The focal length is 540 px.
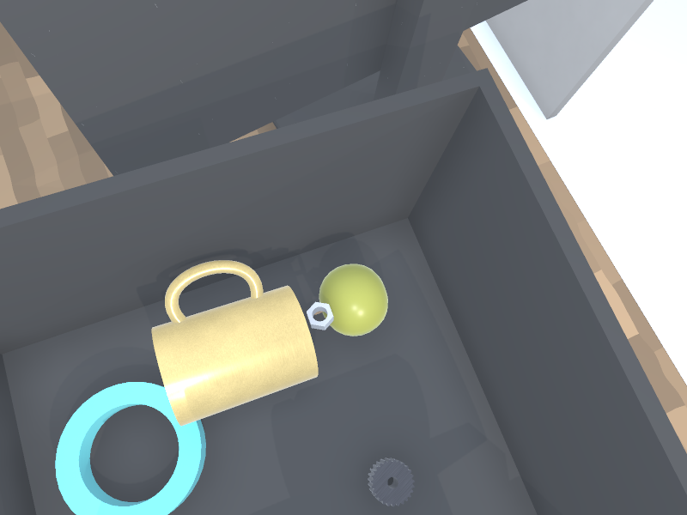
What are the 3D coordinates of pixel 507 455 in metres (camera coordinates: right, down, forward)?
(0.143, 0.172, 0.472)

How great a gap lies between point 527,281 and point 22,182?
1.506ft

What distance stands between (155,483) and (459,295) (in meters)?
0.296

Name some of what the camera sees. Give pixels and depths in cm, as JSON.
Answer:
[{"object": "nut", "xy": [319, 308], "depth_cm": 44.1}, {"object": "monitor", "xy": [230, 63], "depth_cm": 35.5}, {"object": "gear", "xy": [398, 485], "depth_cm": 43.6}]

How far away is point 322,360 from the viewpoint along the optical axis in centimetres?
48.2

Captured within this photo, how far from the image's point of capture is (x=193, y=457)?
1.405ft

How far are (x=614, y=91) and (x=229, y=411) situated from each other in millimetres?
1459

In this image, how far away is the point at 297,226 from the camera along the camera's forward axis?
435mm

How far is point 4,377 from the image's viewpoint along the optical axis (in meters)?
0.453

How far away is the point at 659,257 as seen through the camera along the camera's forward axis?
1359 millimetres

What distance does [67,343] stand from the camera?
0.468 m

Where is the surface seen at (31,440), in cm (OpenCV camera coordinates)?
(-25.5, 15.0, 44.4)

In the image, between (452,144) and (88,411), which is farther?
(88,411)

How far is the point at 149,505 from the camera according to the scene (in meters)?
0.416

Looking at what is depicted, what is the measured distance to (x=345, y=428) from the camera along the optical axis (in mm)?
467

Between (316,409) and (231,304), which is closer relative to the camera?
(231,304)

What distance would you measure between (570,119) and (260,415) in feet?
4.284

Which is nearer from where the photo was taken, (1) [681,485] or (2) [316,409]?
(1) [681,485]
